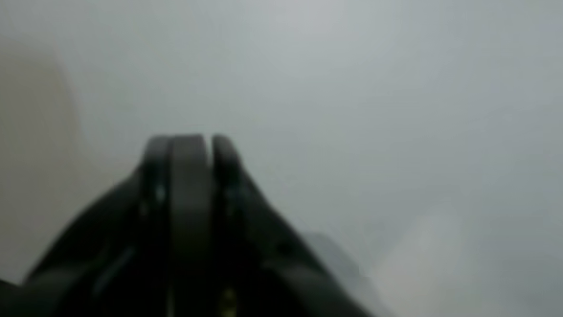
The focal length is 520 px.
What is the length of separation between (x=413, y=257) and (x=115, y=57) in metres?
0.13

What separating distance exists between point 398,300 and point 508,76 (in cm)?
7.1

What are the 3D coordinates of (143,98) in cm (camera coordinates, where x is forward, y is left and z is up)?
(19.0, 5.2, 2.3)

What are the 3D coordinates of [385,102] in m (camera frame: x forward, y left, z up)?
(0.168, -0.030, 0.016)

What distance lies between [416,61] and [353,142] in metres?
0.03

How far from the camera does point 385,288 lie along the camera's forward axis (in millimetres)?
165

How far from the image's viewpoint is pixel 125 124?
0.19 metres

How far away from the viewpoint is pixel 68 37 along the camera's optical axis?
201 millimetres

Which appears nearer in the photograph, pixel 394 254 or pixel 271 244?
pixel 271 244

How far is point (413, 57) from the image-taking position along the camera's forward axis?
0.545 ft

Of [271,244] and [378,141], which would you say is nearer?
[271,244]

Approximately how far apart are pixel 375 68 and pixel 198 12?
0.06m

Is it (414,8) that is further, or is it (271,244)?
(414,8)

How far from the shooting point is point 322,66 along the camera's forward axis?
17.3 cm

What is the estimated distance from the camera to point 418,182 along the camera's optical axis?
0.16 meters

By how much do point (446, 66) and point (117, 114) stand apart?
0.11 metres

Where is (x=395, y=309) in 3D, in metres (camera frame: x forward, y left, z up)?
(0.164, -0.034, -0.046)

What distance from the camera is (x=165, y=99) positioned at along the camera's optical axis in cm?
18.8

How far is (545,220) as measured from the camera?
0.15 m

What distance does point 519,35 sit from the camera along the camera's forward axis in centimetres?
15.9

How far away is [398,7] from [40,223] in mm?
155
